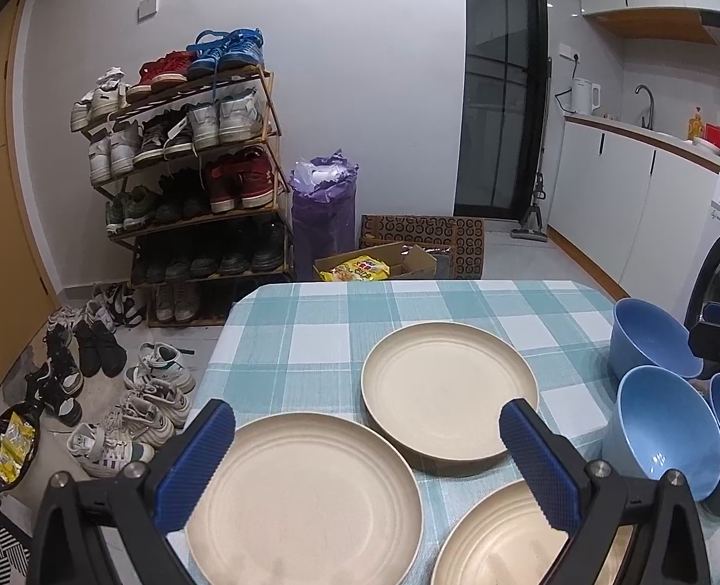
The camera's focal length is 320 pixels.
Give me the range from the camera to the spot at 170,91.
66.1 centimetres
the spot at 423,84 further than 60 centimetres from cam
yes
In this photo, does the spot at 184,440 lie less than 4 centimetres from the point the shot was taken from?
no
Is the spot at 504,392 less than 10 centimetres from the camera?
no
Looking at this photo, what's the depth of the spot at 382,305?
47.6 centimetres
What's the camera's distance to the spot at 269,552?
18.2 centimetres
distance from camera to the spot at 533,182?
169.6 centimetres
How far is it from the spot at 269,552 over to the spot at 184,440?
19.9 centimetres
